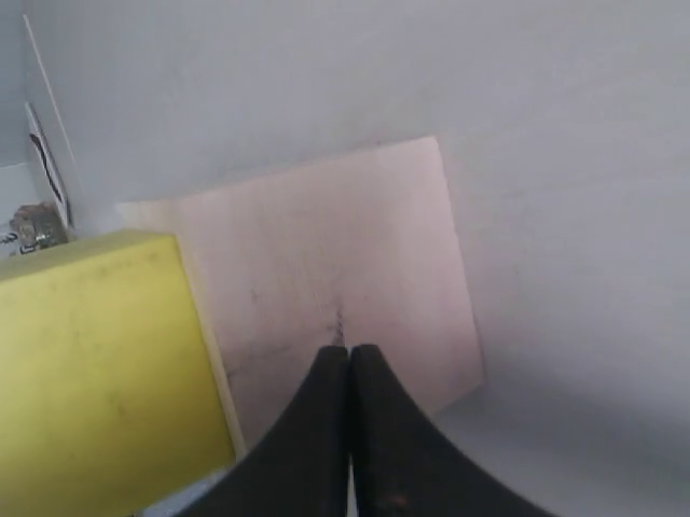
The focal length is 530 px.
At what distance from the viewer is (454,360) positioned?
161 millimetres

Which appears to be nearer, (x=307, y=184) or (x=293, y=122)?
(x=307, y=184)

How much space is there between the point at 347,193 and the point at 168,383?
6.4cm

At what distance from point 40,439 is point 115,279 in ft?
0.116

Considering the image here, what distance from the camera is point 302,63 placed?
0.205m

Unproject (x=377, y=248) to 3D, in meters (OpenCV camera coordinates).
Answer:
(0.010, 0.003, 0.144)

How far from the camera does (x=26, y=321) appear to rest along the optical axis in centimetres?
10.9

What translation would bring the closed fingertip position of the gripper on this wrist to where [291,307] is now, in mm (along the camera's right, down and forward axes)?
(-14, -16, 11)

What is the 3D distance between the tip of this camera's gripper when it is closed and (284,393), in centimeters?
2.0

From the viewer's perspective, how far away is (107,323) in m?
0.117

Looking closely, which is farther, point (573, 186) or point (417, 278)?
point (417, 278)

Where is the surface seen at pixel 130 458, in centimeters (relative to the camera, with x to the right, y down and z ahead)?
(-4.7, 5.0, 12.0)

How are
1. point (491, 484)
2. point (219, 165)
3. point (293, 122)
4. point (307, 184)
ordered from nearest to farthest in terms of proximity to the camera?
point (491, 484)
point (307, 184)
point (293, 122)
point (219, 165)

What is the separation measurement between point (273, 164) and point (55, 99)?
734 millimetres

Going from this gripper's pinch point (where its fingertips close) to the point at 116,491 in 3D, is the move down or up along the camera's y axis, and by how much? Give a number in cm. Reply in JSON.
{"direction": "down", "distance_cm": 2.3}

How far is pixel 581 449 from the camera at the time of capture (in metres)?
0.145

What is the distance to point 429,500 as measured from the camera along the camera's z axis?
0.206ft

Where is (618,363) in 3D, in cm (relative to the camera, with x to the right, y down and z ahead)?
(6.6, 3.0, 12.8)

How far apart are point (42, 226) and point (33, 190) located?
0.874m

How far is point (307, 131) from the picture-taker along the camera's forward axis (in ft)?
0.713

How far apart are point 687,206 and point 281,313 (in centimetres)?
8.9

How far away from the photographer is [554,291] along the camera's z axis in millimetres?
137

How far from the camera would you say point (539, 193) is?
13.2 centimetres

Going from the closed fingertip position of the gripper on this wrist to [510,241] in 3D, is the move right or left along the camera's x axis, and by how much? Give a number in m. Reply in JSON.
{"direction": "right", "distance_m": 0.044}

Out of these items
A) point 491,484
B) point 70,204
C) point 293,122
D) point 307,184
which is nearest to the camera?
point 491,484

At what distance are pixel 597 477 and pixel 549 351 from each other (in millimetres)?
36
